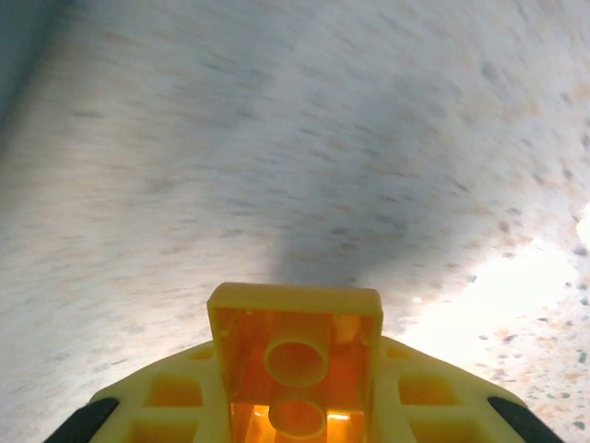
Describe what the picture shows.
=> A yellow-orange toy brick with its hollow underside facing the camera is held between yellow gripper fingers above a pale speckled surface.
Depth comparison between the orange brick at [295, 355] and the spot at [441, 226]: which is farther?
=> The spot at [441, 226]
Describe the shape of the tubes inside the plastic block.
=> They are round, hollow cylinders.
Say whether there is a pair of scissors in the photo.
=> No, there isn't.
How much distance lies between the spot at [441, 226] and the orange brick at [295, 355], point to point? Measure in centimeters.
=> Approximately 6.5 cm
